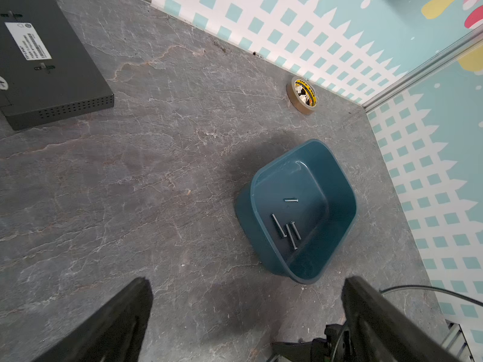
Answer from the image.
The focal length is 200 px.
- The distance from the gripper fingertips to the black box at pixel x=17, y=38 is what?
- 12.8 in
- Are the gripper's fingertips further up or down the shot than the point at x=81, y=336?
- up
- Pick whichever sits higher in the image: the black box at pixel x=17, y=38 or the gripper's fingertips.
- the black box at pixel x=17, y=38
